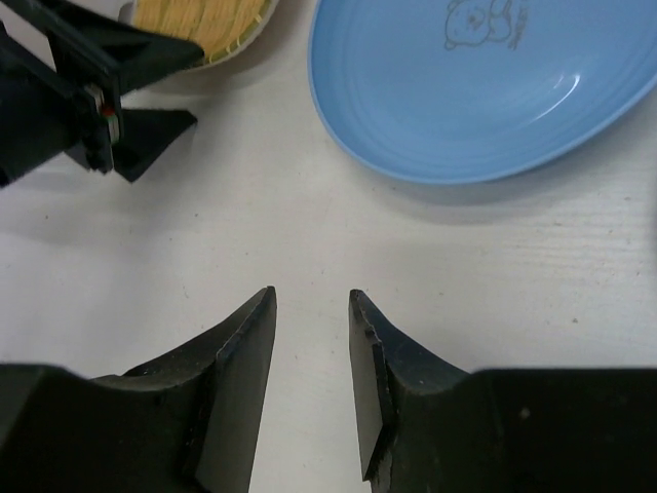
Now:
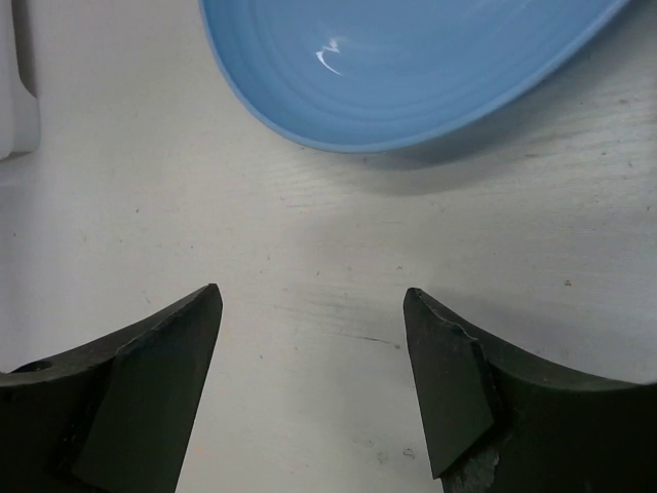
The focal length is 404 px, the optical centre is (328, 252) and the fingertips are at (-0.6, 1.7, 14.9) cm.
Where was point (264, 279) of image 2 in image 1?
[313, 289]
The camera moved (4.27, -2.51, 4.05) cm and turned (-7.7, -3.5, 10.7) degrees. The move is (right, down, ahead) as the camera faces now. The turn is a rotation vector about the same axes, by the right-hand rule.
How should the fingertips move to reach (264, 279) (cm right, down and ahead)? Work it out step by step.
In image 1: (313, 289)
Lens distortion: small
Without the rotation = (313, 289) rotated by (7.7, 3.5, -10.7) degrees = (340, 235)
Shift in x = 340 − 264 = 76 px
Pixels from centre = 340 − 328 = 12 px
Depth = (focal length × move right − pixels from centre × move ahead) / shift = (404 × 4.27 − 12 × 4.05) / 76 = (1725.08 − 48.6) / 76 = 1676.48 / 76 = 22.1 cm
Right of the camera = (x − centre x) × depth / focal length = (264 − 328) × 22.1 / 404 = -3.5 cm
Down from the camera = (y − centre y) × depth / focal length = (279 − 252) × 22.1 / 404 = 1.5 cm
From the fingertips = (right, down, depth) − fingertips = (-3.5, 1.5, 22.1) − (-0.6, 1.7, 14.9) = (-2.9, -0.2, 7.2) cm
Would closing now pinch that exact spot? no
